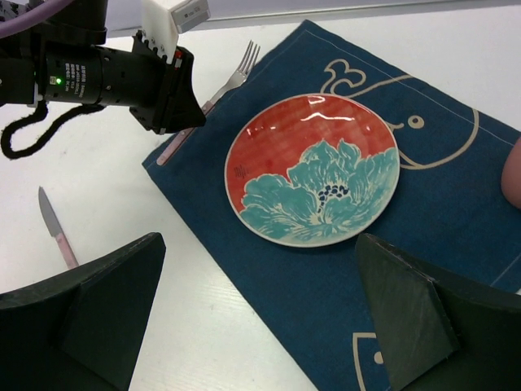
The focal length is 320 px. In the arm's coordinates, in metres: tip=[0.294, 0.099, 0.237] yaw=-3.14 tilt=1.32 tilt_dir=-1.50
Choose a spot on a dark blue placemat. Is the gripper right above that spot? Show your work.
Dark blue placemat: at (449, 216)
Going straight down, the gripper lands at: (314, 303)
Gap right in the image: about 0.155 m
Gap up in the image: about 0.086 m
Image right, in the arm's axes = (cos(yaw), sin(yaw)) = (cos(-3.14), sin(-3.14)) = (-1.000, -0.002)
Image up, in the arm's axes = (-sin(yaw), cos(yaw)) = (0.002, -1.000)
Move = gap right * image right + gap up * image up = 0.155 * (-1.000, -0.002) + 0.086 * (0.002, -1.000) = (-0.155, -0.086) m
Target = tip + move = (0.294, 0.099) + (-0.155, -0.086) = (0.139, 0.013) m
Distance to move = sqrt((-0.155)^2 + (-0.086)^2) = 0.177 m
Lined up (within 0.02 m)? 0.177 >= 0.02, so no
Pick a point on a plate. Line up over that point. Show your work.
Plate: at (312, 170)
Going straight down, the gripper lands at: (314, 303)
Gap right in the image: about 0.009 m
Gap up in the image: about 0.161 m
Image right, in the arm's axes = (cos(yaw), sin(yaw)) = (cos(-3.14), sin(-3.14)) = (-1.000, -0.002)
Image up, in the arm's axes = (-sin(yaw), cos(yaw)) = (0.002, -1.000)
Move = gap right * image right + gap up * image up = 0.009 * (-1.000, -0.002) + 0.161 * (0.002, -1.000) = (-0.009, -0.161) m
Target = tip + move = (0.294, 0.099) + (-0.009, -0.161) = (0.285, -0.062) m
Distance to move = sqrt((-0.009)^2 + (-0.161)^2) = 0.161 m
Already lined up (within 0.02 m)? 0.161 >= 0.02, so no
